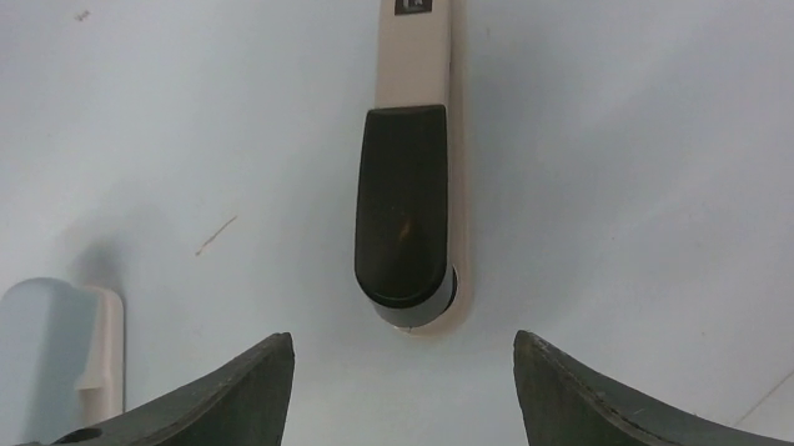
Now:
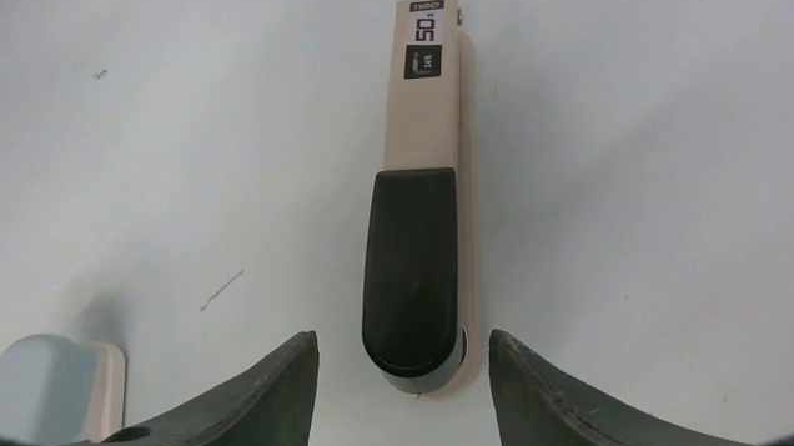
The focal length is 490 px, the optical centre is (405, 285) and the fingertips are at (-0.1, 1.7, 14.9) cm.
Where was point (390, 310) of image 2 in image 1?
[381, 244]
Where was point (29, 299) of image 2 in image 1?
[24, 246]
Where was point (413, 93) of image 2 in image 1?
[404, 29]
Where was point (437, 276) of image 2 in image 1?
[427, 212]
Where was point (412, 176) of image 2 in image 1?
[403, 114]
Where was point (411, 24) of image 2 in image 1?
out of view
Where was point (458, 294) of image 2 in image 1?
[448, 229]
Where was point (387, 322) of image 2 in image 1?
[378, 256]
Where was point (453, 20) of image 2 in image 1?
out of view
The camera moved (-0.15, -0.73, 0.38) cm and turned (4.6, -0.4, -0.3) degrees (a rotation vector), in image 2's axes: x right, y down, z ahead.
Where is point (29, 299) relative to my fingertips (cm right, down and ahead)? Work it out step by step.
In image 1: (24, 246)
Lens distortion: small
With the camera's turn undone = (24, 246) rotated by (-4.6, 0.4, 0.3) degrees = (31, 284)
Parallax in y = 284 - 299 = -15 px
Pixels from centre = 284 - 285 = -1 px
Depth = (focal length · move down - pixels from centre · move ahead) / parallax = (490 · (-0.73) - (-1) · 0.38) / (-15) = (-357.7 - (-0.38)) / (-15) = -357.32 / (-15) = 23.8 cm
Right of the camera ≈ -18.5 cm
Down from the camera ≈ 0.7 cm
From the fingertips = (right, down, depth) - fingertips = (-18.5, 0.7, 23.8) - (-0.1, 1.7, 14.9) = (-18.4, -1.0, 8.9) cm
Is that point where the fingertips would close? no
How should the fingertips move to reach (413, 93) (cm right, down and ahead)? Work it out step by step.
In image 1: (404, 29)
Lens distortion: small
With the camera's turn undone = (404, 29) rotated by (-4.6, 0.4, 0.3) degrees = (409, 77)
Parallax in y = 77 - 93 = -16 px
Pixels from centre = 77 - 285 = -208 px
Depth = (focal length · move down - pixels from centre · move ahead) / parallax = (490 · (-0.73) - (-208) · 0.38) / (-16) = (-357.7 - (-79.04)) / (-16) = -278.66 / (-16) = 17.4 cm
Right of the camera = (x - centre x) · depth / focal length = (413 - 405) · 17.4 / 490 = 0.3 cm
Down from the camera = (y - centre y) · depth / focal length = (93 - 285) · 17.4 / 490 = -6.8 cm
From the fingertips = (right, down, depth) - fingertips = (0.3, -6.8, 17.4) - (-0.1, 1.7, 14.9) = (0.4, -8.5, 2.5) cm
Is that point where the fingertips would close? no
